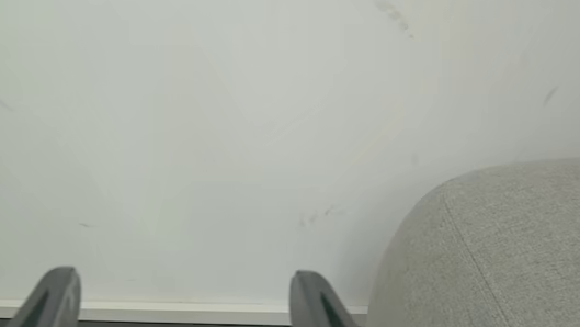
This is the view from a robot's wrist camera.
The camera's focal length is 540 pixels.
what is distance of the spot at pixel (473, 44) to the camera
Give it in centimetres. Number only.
57.8

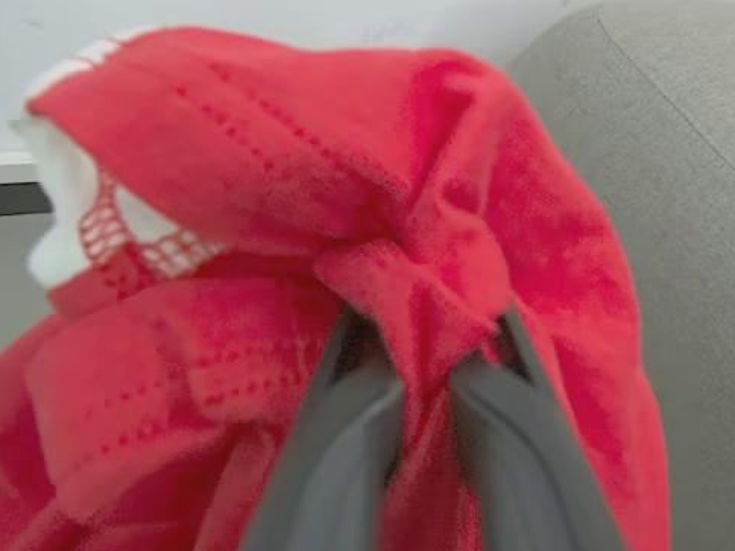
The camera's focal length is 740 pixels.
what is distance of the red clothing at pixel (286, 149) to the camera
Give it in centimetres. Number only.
8.7

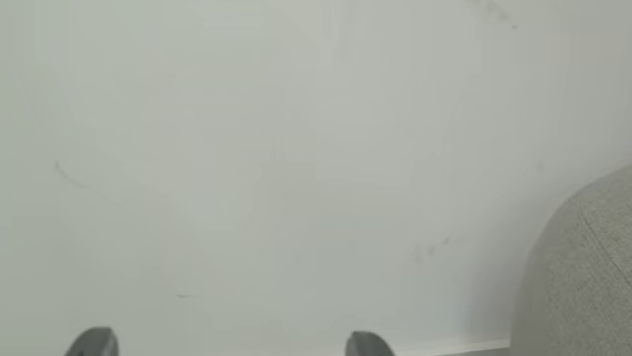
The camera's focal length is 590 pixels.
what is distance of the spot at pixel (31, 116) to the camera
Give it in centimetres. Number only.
58.1

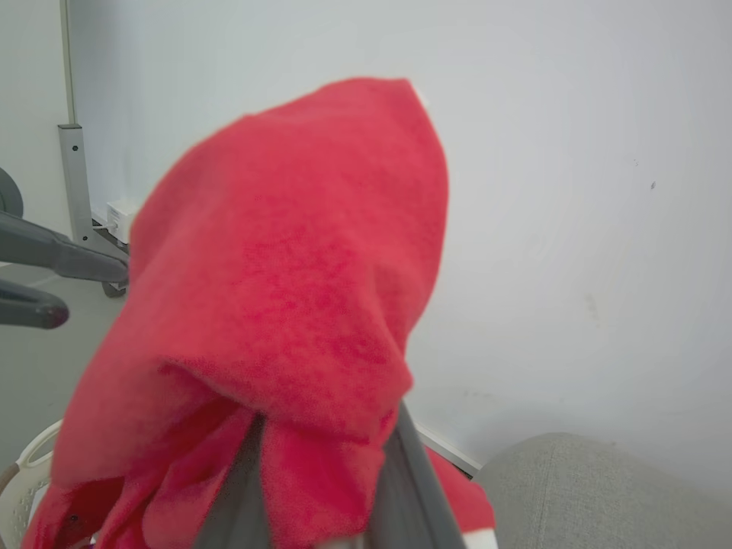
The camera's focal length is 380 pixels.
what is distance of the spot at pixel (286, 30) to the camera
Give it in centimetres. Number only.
57.0

